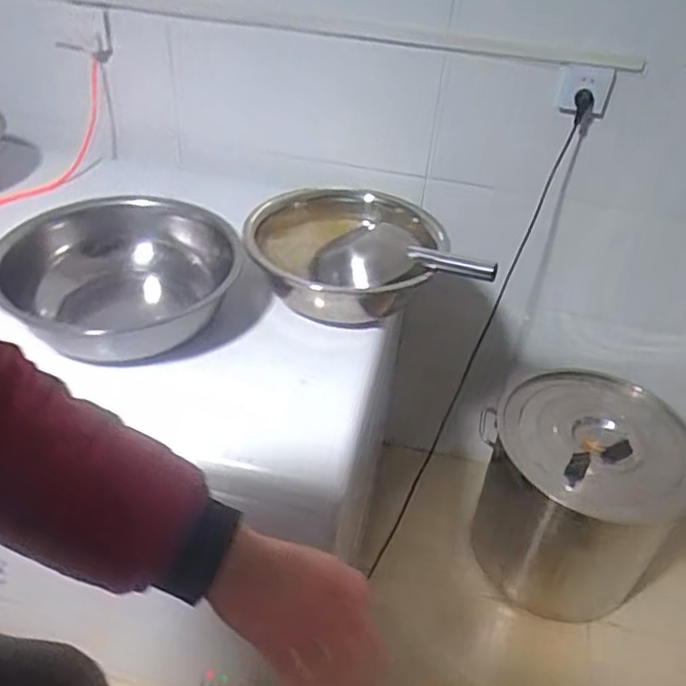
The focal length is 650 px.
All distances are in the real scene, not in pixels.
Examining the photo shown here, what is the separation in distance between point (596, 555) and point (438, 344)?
27.03 inches

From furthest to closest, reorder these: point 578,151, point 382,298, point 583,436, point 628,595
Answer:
point 628,595, point 583,436, point 578,151, point 382,298

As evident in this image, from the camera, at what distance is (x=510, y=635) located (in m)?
1.633

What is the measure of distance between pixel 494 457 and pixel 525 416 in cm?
16.8

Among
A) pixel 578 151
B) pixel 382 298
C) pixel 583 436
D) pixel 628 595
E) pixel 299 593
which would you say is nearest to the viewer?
pixel 299 593

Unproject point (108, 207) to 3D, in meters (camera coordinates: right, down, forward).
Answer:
(-0.389, -0.225, 1.075)

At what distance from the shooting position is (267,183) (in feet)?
4.756

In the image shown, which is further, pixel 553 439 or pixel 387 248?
pixel 553 439

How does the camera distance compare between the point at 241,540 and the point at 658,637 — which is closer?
the point at 241,540

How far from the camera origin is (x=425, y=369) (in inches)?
71.41

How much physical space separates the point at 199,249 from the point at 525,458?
2.842 feet

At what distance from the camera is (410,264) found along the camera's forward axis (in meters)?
1.017

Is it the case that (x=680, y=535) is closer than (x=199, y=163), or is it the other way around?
(x=199, y=163)

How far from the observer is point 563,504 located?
1400 mm

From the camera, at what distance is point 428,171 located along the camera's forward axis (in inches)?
58.24

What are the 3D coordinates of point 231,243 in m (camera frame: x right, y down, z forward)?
(-0.183, -0.164, 1.068)

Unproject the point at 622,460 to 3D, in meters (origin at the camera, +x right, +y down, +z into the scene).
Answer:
(0.616, 0.260, 1.431)

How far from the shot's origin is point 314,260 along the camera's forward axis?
1.132m

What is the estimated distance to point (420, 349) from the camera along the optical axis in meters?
1.773

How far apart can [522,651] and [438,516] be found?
1.276 feet

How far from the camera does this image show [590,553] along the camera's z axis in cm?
170.2

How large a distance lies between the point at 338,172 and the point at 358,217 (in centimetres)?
33.3

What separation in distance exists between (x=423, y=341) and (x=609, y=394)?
481mm
